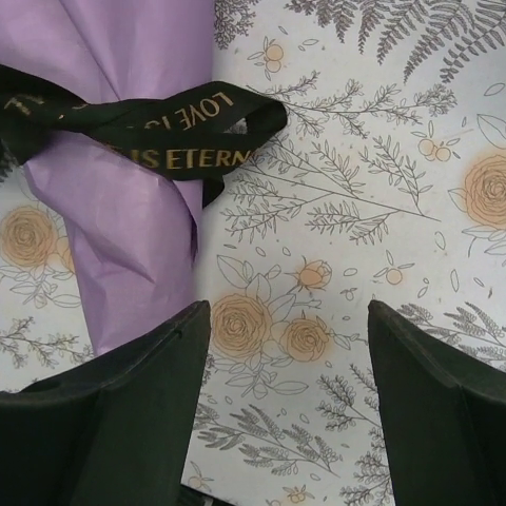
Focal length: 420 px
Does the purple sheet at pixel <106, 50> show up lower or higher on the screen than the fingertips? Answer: Higher
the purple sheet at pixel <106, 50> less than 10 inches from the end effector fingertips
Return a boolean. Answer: True
